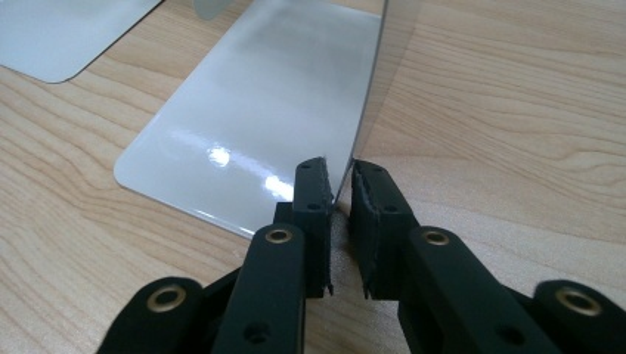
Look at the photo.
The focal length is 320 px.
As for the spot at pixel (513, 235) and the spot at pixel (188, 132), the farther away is the spot at pixel (188, 132).
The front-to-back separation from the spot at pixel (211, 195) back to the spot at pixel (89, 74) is 34 mm.
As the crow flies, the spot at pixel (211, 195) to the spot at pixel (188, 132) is 33 mm.
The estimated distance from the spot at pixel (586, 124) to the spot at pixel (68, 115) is 222 mm.
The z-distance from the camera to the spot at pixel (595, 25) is 169 mm.
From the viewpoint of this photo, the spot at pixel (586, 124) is 135 mm away.
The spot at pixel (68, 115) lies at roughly 138 mm from the camera.
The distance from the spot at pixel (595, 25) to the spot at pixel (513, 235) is 141 mm.
